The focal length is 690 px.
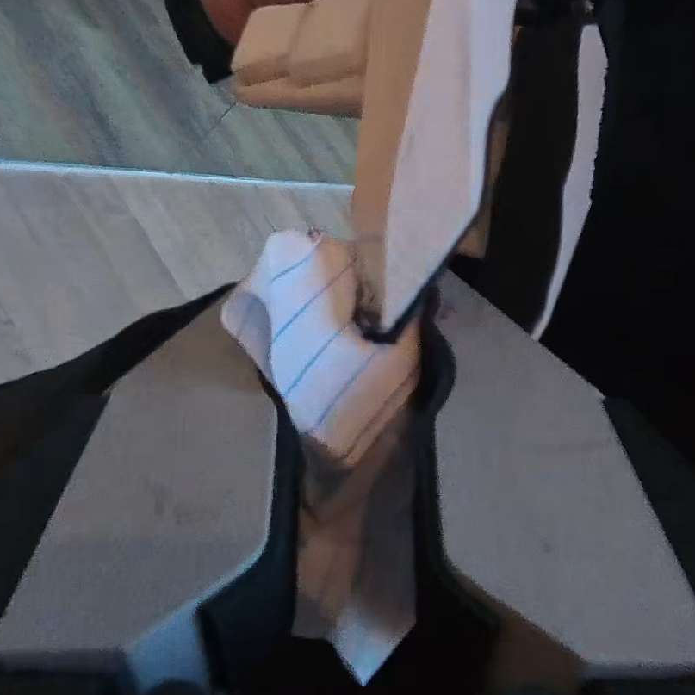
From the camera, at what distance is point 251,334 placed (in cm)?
10.4

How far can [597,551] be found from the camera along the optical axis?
7.4 centimetres

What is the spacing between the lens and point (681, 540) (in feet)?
0.245

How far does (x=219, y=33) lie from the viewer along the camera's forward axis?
192 mm

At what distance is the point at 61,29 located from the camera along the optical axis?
81.70 inches

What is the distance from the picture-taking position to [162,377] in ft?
0.322
